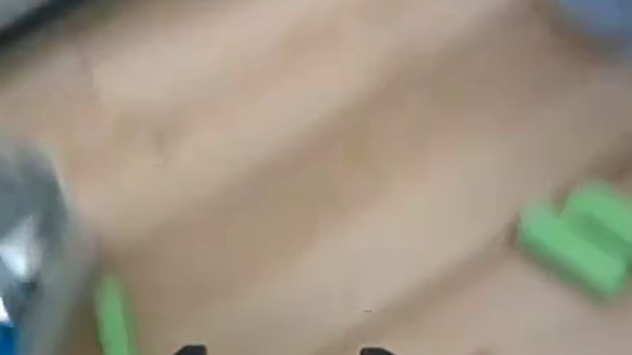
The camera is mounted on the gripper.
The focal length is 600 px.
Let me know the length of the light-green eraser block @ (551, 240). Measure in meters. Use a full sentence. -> Judging from the image, the light-green eraser block @ (551, 240) is about 0.058 m long.
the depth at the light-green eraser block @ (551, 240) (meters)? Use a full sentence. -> Looking through the camera, the light-green eraser block @ (551, 240) is about 0.298 m away.
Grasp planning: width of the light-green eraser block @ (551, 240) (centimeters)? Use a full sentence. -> Side to side, the width of the light-green eraser block @ (551, 240) is about 2.2 cm.
